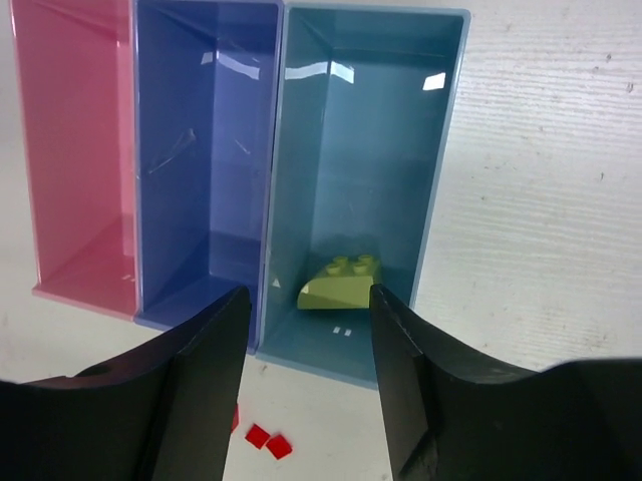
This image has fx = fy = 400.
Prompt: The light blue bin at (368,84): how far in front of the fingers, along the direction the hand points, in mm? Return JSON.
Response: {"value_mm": 132}

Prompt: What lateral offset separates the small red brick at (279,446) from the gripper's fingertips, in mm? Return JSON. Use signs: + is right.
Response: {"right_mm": -29}

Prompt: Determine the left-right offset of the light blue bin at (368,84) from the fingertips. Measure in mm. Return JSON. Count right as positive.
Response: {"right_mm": 32}

